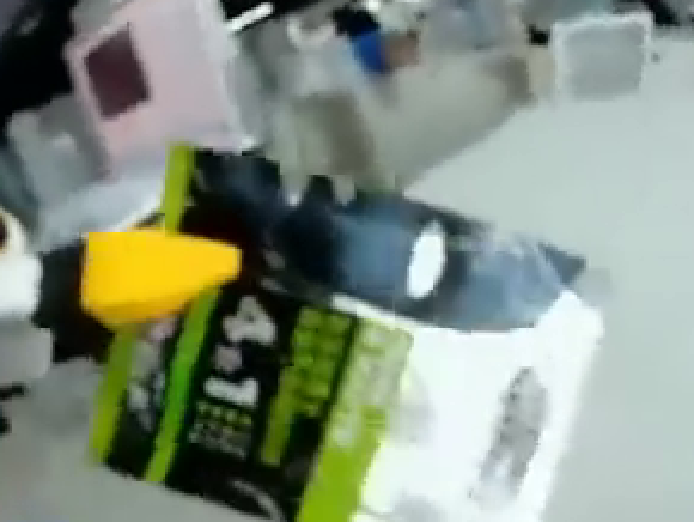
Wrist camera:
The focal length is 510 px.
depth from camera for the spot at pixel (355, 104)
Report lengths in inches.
118.0
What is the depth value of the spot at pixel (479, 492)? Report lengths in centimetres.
15.1
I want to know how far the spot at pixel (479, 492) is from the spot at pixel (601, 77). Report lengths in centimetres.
176.4
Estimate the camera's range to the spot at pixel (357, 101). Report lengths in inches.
114.4
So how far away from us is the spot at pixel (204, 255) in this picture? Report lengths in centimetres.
15.4
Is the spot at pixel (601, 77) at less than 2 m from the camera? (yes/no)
yes
